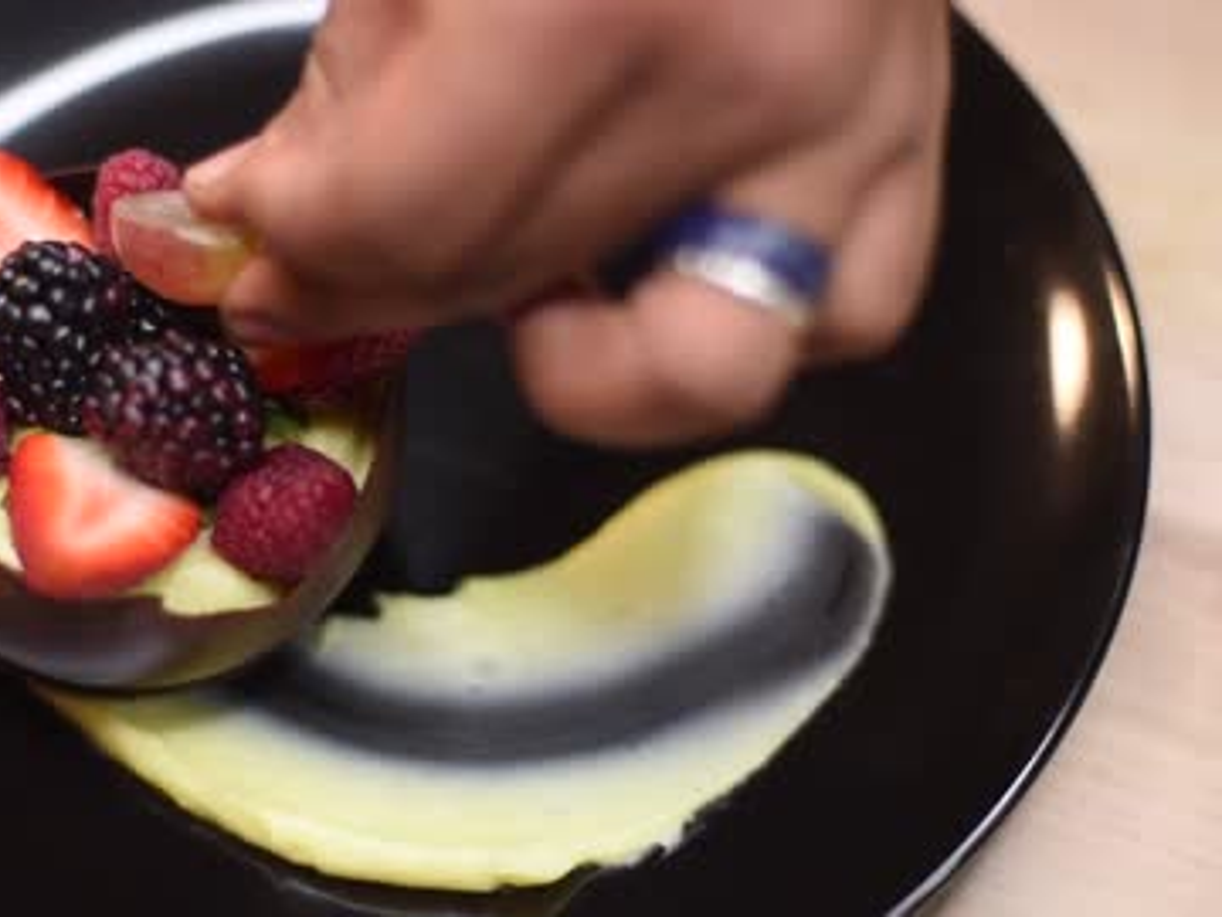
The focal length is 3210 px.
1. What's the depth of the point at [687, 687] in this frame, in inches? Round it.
21
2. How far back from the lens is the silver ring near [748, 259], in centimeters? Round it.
39
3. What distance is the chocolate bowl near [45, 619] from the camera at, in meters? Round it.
0.49
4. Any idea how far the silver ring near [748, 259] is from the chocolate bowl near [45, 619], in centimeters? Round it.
15
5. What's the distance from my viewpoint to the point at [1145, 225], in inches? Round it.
23
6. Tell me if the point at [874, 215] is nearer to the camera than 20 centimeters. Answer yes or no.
No.
